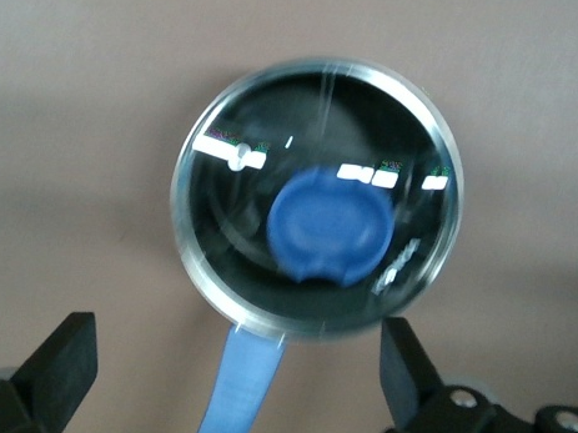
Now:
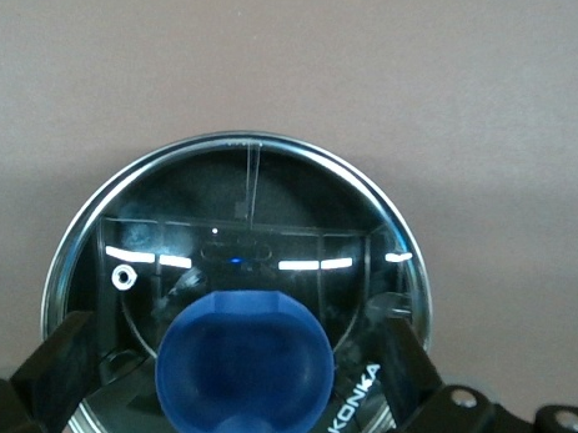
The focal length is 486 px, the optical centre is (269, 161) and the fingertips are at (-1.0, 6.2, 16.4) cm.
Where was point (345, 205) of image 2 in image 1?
[398, 131]
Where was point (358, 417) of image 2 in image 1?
[399, 278]
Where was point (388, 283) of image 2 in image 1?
[423, 200]
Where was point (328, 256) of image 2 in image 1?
[381, 169]
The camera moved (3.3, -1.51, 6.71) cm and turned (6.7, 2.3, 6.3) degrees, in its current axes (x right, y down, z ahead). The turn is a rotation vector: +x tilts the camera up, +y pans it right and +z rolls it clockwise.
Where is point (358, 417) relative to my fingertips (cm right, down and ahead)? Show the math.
Same point in image 1: (399, 278)
Lens distortion: small
Corrected for the turn = (399, 278) rotated by (-6.7, -2.3, -6.3) degrees = (398, 324)
Disparity in y = 324 - 417 = -93 px
Pixels from centre = 324 - 161 = 163 px
Depth = (focal length * move down - pixels from centre * move ahead) / disparity = (486 * (-1.51) - 163 * 6.71) / (-93) = (-733.86 - 1093.73) / (-93) = -1827.59 / (-93) = 19.7 cm
Right of the camera = (x - centre x) * depth / focal length = (358 - 269) * 19.7 / 486 = 3.6 cm
Down from the camera = (y - centre y) * depth / focal length = (417 - 161) * 19.7 / 486 = 10.4 cm
From the fingertips = (right, down, depth) - fingertips = (3.6, 10.4, 19.7) - (-1.0, 6.2, 16.4) = (4.6, 4.2, 3.3) cm
Between the fingers? no
